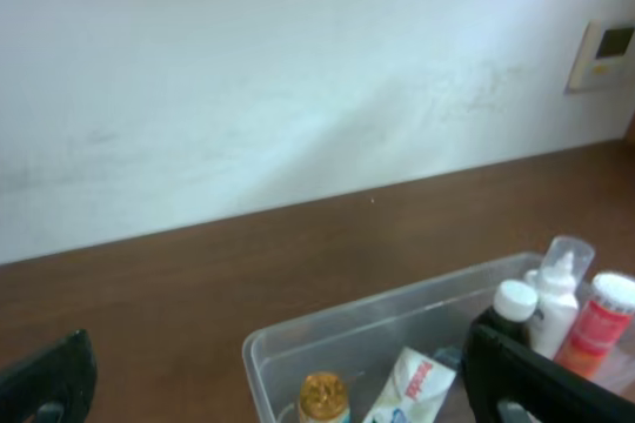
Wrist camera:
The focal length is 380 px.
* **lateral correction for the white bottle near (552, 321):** right
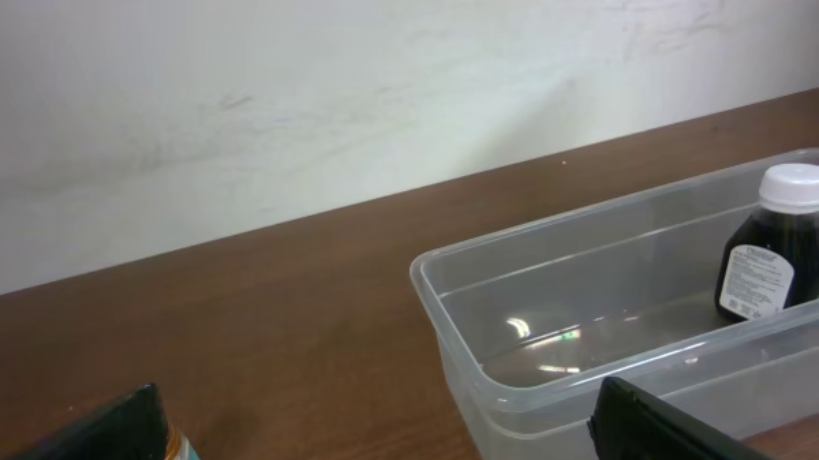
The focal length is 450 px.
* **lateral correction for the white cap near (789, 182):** right
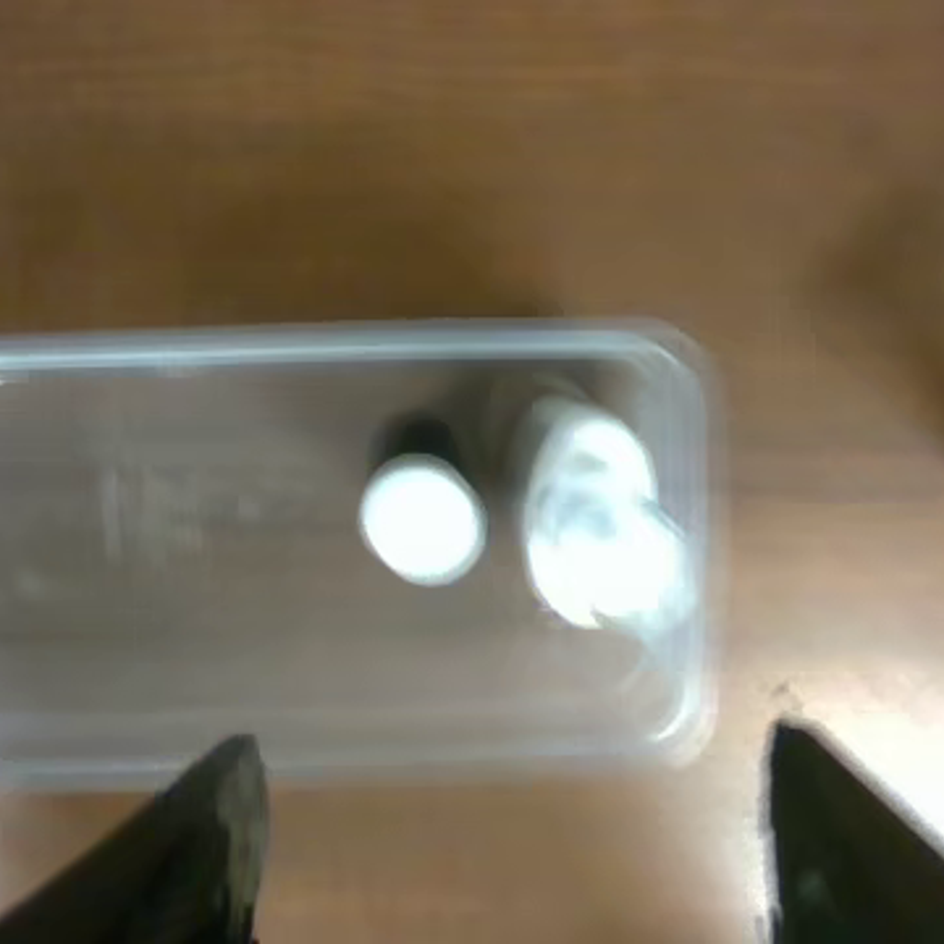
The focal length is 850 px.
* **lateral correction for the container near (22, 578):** left
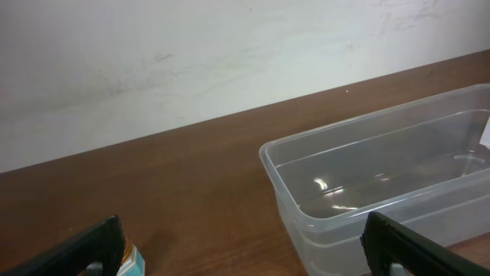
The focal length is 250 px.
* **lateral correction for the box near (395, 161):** right
